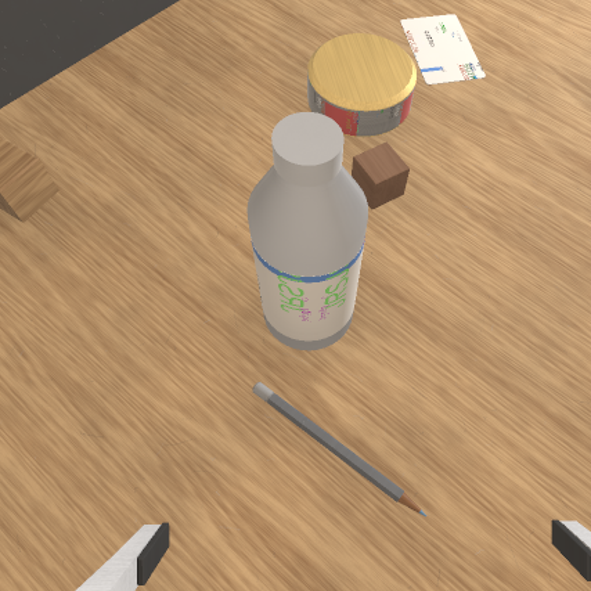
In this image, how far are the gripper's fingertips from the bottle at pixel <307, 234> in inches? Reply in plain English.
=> The bottle at pixel <307, 234> lies roughly 5.4 inches from the fingertips.
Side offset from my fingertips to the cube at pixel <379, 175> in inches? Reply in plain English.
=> The left/right displacement of the cube at pixel <379, 175> relative to the tool tip is 1.1 inches right.
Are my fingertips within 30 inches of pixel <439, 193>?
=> yes
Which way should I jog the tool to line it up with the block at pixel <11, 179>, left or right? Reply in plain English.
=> To bring the tool in line with the block at pixel <11, 179>, nudge it left.
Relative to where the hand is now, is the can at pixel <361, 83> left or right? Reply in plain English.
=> To center on the can at pixel <361, 83>, the arm must translate right.
